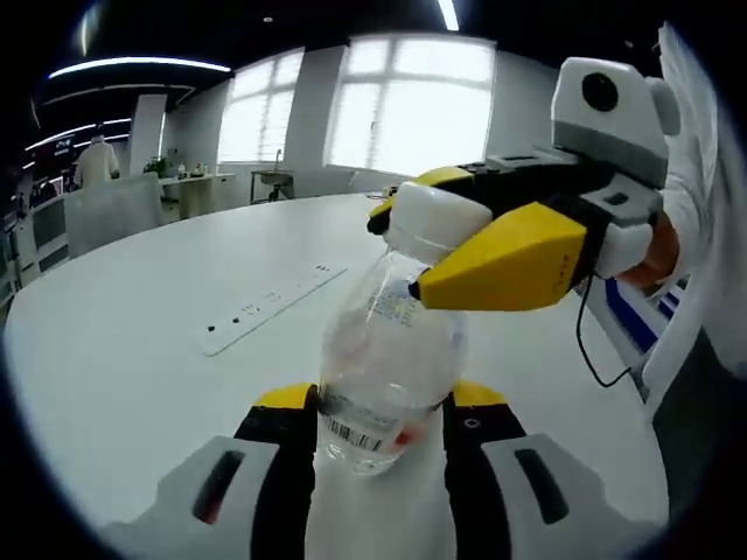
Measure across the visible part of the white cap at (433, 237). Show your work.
Real size: about 2.1 cm
Opposite edges: (425, 263), (449, 192)
Size in the image = sqrt((449 - 425)^2 + (263 - 192)^2) = 75 px
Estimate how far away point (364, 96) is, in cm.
219.6
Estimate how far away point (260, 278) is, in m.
0.361
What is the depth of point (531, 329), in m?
0.348
